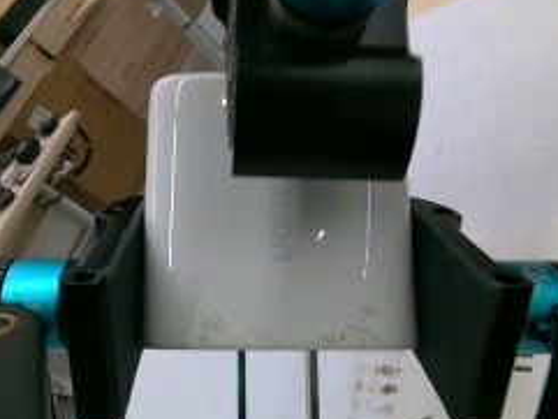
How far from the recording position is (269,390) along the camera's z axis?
13.40 inches

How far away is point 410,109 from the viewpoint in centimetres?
7.0

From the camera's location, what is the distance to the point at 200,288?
8.4cm

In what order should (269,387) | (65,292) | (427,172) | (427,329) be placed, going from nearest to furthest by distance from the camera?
(65,292), (427,329), (269,387), (427,172)

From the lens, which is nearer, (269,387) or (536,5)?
(269,387)

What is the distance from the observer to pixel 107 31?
8.864 ft

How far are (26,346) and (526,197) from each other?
11.90 inches

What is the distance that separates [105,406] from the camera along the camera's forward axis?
7.1 cm

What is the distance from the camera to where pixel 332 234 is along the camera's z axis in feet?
0.28

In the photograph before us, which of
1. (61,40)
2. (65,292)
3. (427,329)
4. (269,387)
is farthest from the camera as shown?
(61,40)

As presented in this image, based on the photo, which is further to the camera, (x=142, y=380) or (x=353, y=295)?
(x=142, y=380)

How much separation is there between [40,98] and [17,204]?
1105 millimetres

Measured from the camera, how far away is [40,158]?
1534 mm

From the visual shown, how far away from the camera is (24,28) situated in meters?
2.41

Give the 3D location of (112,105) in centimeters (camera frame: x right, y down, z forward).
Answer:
(-86.6, -53.8, 254.3)

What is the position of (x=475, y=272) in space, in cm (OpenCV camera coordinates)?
(2.7, 0.9, 7.3)

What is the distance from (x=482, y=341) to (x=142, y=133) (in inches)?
106.74

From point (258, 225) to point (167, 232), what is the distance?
0.052 ft

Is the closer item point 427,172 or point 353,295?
point 353,295

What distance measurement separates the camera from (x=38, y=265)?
0.08 m

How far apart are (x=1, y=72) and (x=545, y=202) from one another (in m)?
1.95

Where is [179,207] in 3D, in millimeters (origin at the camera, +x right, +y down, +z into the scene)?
(-18, 0, 87)
